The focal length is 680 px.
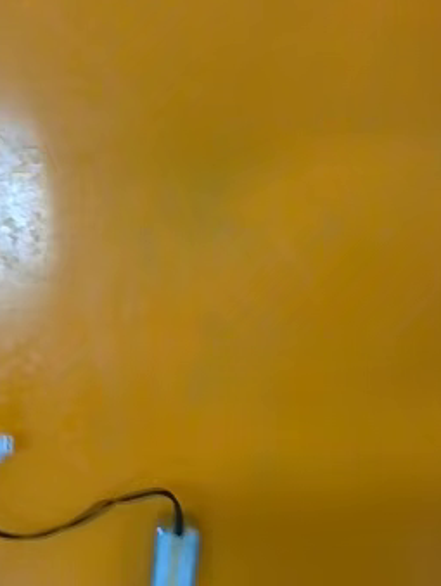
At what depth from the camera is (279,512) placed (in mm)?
180

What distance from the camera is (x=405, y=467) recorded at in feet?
0.598

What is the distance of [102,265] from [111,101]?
4.1 centimetres

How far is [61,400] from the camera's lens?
0.572ft

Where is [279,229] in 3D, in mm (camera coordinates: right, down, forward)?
(15, -16, 177)

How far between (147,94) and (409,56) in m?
0.066

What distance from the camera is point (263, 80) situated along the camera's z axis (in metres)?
0.174

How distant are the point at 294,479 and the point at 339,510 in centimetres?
1.5

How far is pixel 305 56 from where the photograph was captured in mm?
175

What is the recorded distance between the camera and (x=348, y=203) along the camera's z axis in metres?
0.178

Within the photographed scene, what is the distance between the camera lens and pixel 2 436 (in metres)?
0.171

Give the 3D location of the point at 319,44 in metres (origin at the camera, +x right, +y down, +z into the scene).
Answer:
(0.024, -0.062, 0.175)

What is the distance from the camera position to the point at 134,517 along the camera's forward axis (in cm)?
17.7

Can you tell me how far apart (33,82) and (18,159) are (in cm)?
2.0

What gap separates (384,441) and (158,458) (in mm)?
60

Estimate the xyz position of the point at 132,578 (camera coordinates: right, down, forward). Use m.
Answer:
(-0.024, 0.077, 0.178)

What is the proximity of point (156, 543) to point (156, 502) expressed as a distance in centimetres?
1.1

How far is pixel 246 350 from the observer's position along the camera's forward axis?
177 millimetres
